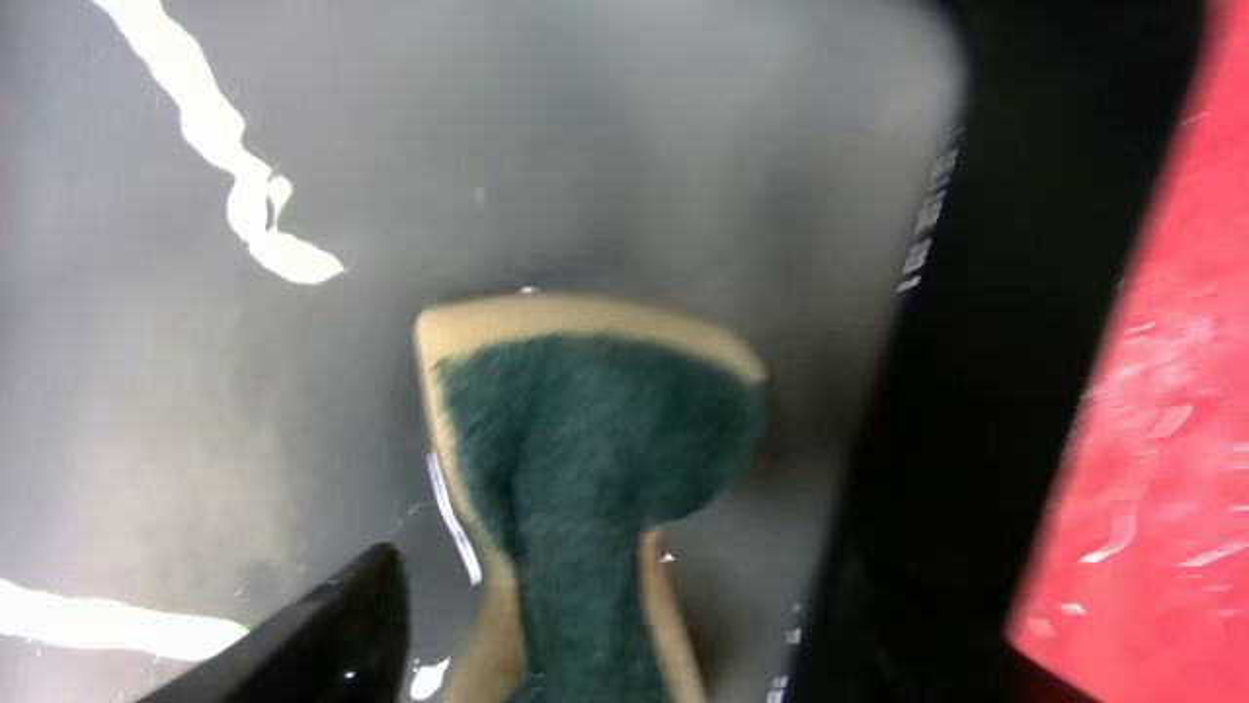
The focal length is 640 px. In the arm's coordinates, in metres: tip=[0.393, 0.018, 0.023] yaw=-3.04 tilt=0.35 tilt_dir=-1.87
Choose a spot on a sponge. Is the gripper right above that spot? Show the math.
Sponge: pixel (596, 393)
Spot straight below the gripper: (597, 503)
Offset right in the picture ≈ -0.004 m
Offset up in the picture ≈ 0.029 m
Picture right, in the arm's axes = (cos(yaw), sin(yaw)) = (cos(-3.04), sin(-3.04)) = (-0.995, -0.101)
Picture up, in the arm's axes = (-sin(yaw), cos(yaw)) = (0.101, -0.995)
Move = offset right · picture right + offset up · picture up = -0.004 · (-0.995, -0.101) + 0.029 · (0.101, -0.995) = (0.007, -0.028) m
Goal = tip + move = (0.393, 0.018) + (0.007, -0.028) = (0.400, -0.010) m
Length of the move = √(0.007² + (-0.028)²) = 0.029 m
Lined up (within 0.02 m)? 0.029 ≥ 0.02, so no
